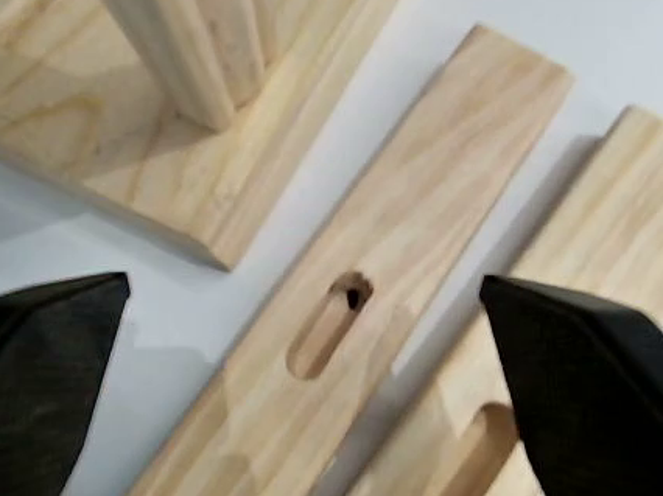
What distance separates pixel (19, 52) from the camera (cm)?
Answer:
Roughly 15.5 cm
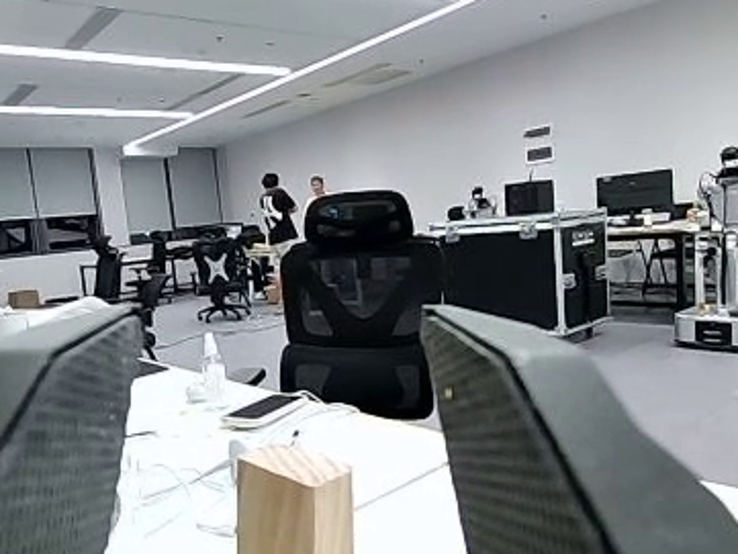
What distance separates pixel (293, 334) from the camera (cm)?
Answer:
Roughly 186.4 cm
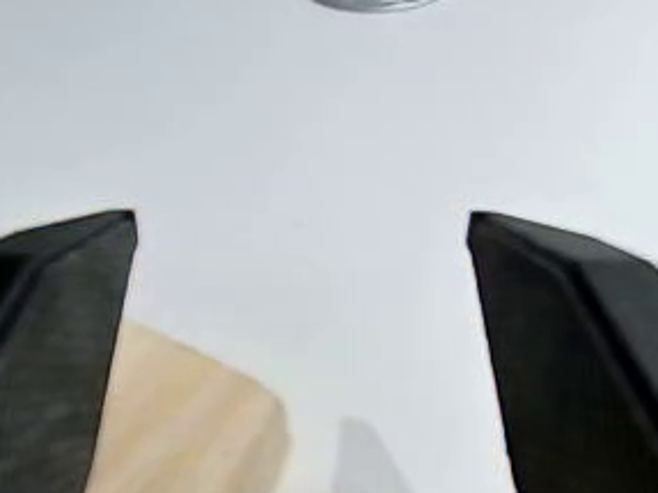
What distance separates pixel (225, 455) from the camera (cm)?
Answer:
Roughly 9.0 cm
